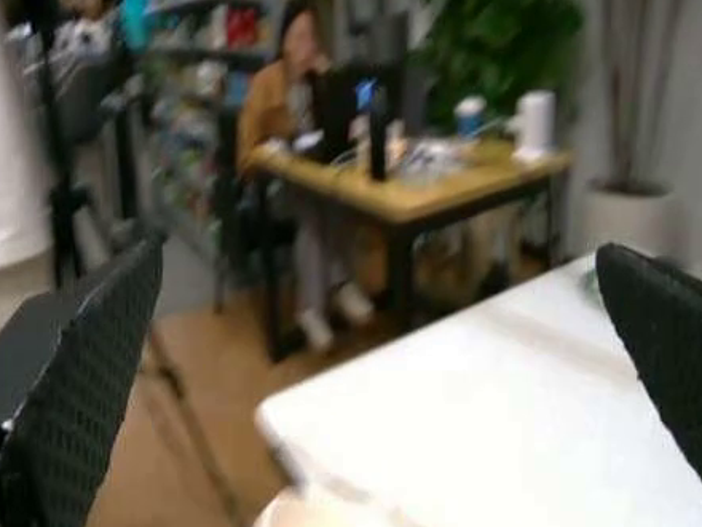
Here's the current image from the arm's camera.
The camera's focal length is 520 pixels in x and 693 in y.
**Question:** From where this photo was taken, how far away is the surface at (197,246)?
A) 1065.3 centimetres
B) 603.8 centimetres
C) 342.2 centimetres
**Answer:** C)

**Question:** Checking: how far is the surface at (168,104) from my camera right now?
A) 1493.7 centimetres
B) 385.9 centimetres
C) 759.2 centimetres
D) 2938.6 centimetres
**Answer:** B)

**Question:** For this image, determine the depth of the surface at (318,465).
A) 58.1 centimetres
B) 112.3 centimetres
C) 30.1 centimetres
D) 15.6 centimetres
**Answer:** A)

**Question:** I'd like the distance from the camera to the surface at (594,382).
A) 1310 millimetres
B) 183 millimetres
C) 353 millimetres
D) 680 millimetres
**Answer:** D)

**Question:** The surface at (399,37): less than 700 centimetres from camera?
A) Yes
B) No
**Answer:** A)

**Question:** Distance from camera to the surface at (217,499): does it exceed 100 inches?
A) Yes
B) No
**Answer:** B)

